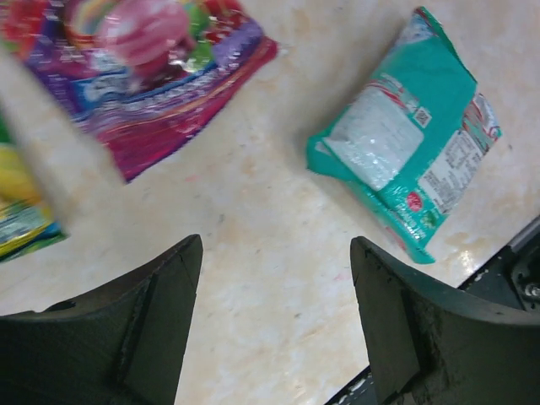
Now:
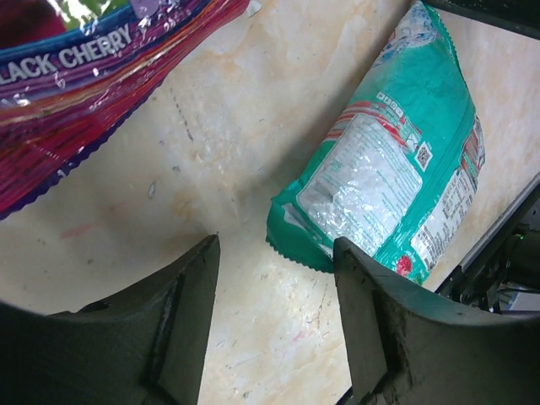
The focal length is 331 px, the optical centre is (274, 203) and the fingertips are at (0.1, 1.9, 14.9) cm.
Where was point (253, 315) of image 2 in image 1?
[299, 252]
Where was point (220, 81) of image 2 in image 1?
[266, 95]
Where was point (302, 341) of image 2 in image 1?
[341, 282]
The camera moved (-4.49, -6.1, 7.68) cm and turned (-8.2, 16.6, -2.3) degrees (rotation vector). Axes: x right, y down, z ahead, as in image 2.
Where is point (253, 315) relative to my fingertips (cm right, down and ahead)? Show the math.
Same point in image 1: (299, 252)
Lens distortion: small
Corrected for the turn = (299, 252) rotated by (8.2, -16.6, 2.3) degrees = (201, 203)
Disparity in y = 203 - 315 = -112 px
Pixels from centre = 203 - 203 = 0 px
Depth = (focal length × move down - pixels from centre × move ahead) / disparity = (331 × (-6.1) - 0 × 7.68) / (-112) = (-2019.1 - 0) / (-112) = -2019.1 / (-112) = 18.0 cm
Right of the camera = (x - centre x) × depth / focal length = (253 - 274) × 18.0 / 331 = -1.1 cm
Down from the camera = (y - centre y) × depth / focal length = (315 - 203) × 18.0 / 331 = 6.1 cm
Offset = (right, down, depth) - fingertips = (-1.1, 6.1, 18.0) - (0.1, 1.9, 14.9) = (-1.2, 4.2, 3.1) cm
If I closed now, would that point be between the fingertips? no
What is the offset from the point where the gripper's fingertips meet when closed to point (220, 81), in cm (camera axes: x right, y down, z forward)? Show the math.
Same point in image 1: (266, 95)
Lens distortion: small
Corrected for the turn = (266, 95) rotated by (8.2, -16.6, 2.3) degrees = (169, 30)
Disparity in x = 169 - 220 = -51 px
Pixels from centre = 169 - 274 = -105 px
Depth = (focal length × move right - pixels from centre × move ahead) / disparity = (331 × (-4.49) - (-105) × 7.68) / (-51) = (-1486.19 - (-806.4)) / (-51) = -679.79 / (-51) = 13.3 cm
Right of the camera = (x - centre x) × depth / focal length = (220 - 274) × 13.3 / 331 = -2.2 cm
Down from the camera = (y - centre y) × depth / focal length = (81 - 203) × 13.3 / 331 = -4.9 cm
Offset = (right, down, depth) - fingertips = (-2.2, -4.9, 13.3) - (0.1, 1.9, 14.9) = (-2.3, -6.8, -1.6) cm
If I closed now, would that point be between the fingertips? no
